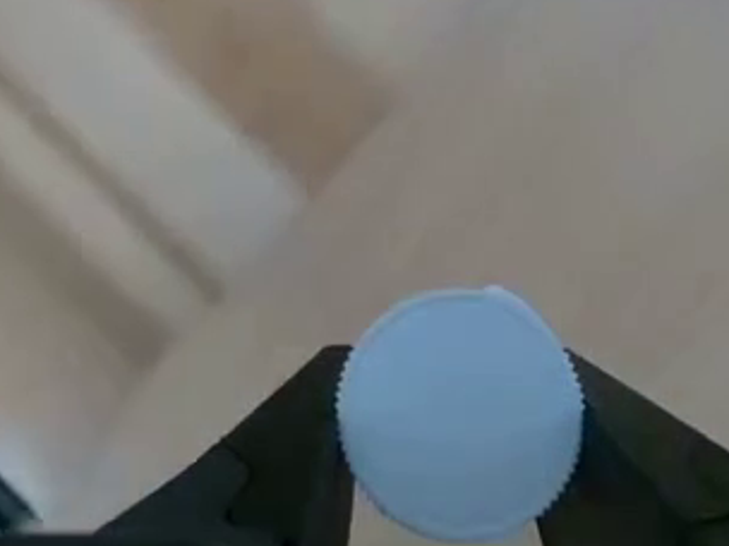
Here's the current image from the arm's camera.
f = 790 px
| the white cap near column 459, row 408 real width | 2.6 cm |
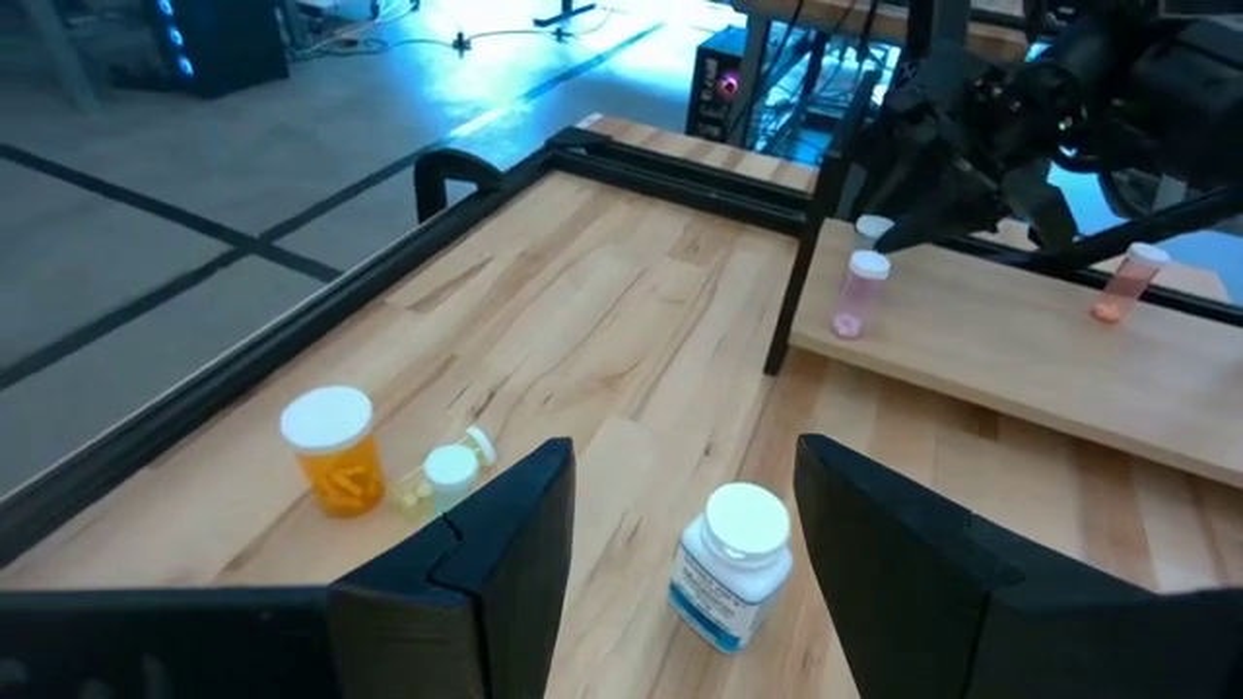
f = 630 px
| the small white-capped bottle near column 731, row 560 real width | 5.1 cm |
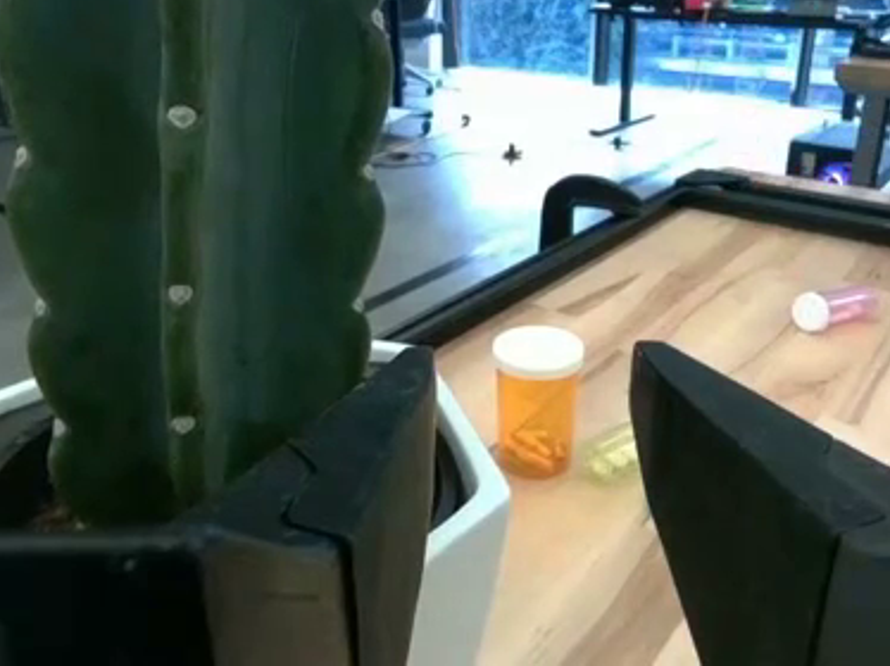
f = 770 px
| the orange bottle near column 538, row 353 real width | 3.8 cm |
